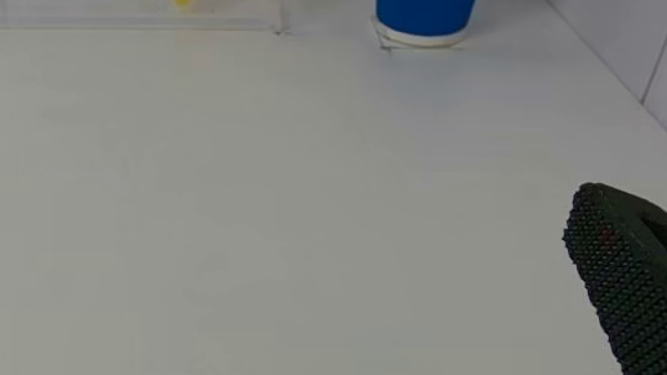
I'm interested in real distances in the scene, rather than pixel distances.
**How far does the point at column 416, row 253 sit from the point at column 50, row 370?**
162 mm

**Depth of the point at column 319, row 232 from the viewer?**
359 mm

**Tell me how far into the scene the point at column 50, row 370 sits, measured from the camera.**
273 mm

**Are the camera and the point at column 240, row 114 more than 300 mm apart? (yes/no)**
Yes

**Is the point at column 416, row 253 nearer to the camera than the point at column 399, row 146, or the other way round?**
The point at column 416, row 253

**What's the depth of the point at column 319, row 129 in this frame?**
434 mm

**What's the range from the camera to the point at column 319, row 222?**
364 mm

